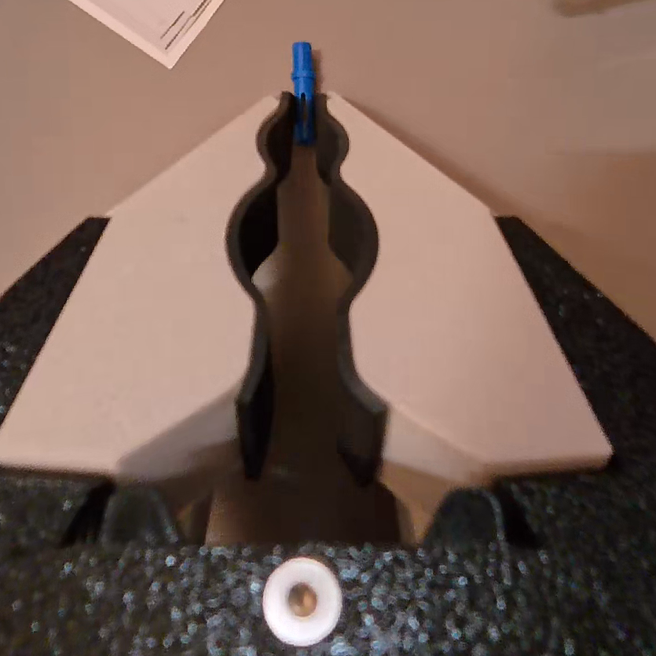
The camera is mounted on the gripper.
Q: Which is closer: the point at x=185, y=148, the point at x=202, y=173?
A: The point at x=202, y=173 is closer to the camera.
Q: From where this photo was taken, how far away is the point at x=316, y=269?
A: The camera is 14.6cm from the point at x=316, y=269.
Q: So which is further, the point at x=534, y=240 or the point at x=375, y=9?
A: The point at x=375, y=9, by depth.
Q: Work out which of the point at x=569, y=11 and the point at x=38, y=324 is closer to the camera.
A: That would be the point at x=38, y=324.
